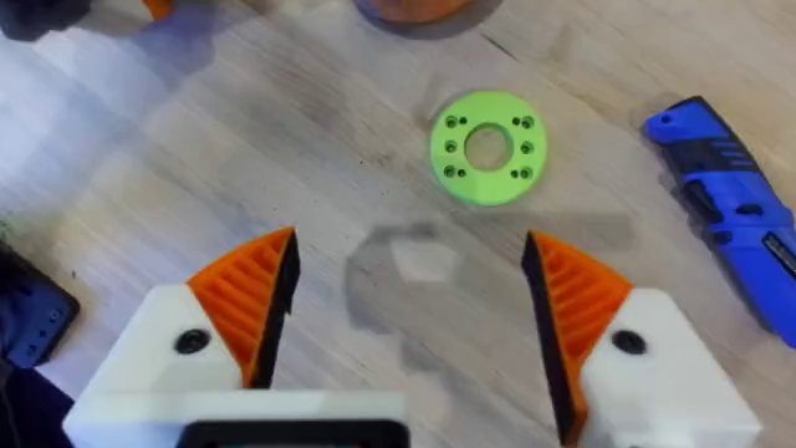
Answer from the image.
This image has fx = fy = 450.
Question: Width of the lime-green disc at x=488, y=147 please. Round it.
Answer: 9 centimeters

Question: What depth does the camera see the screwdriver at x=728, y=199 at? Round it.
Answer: 32 centimeters

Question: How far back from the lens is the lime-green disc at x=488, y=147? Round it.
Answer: 36 centimeters

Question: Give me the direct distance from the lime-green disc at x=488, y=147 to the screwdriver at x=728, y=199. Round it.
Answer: 17 centimeters

